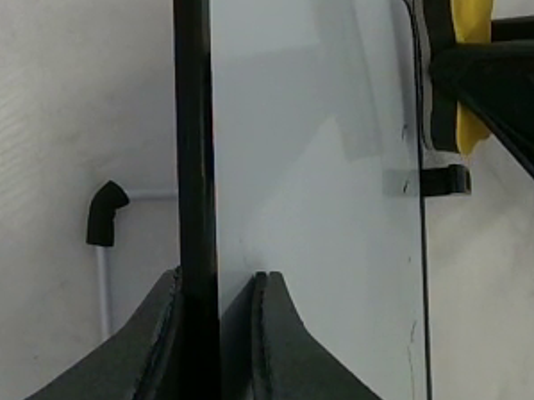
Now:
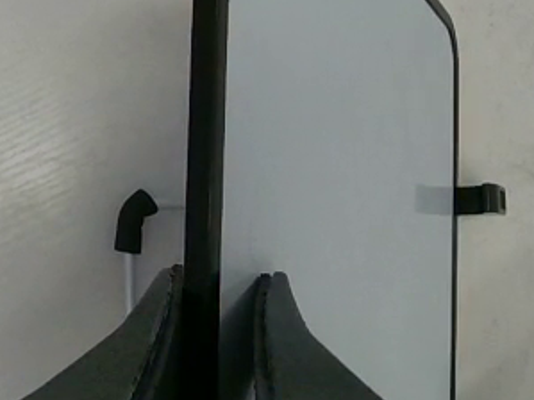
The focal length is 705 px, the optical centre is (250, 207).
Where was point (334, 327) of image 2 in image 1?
hidden
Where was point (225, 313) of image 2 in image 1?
on the gripper
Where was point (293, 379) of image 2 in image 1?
on the gripper
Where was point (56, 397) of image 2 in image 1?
on the gripper
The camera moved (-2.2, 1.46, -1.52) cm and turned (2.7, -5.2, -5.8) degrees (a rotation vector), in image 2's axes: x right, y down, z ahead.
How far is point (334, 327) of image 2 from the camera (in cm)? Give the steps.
Match in image 1: hidden, so can't triangulate
Depth by eye ≈ 18.5 cm
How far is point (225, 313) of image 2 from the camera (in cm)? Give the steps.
Match in image 1: it moves with the camera, so can't triangulate
Depth by eye ≈ 12.8 cm
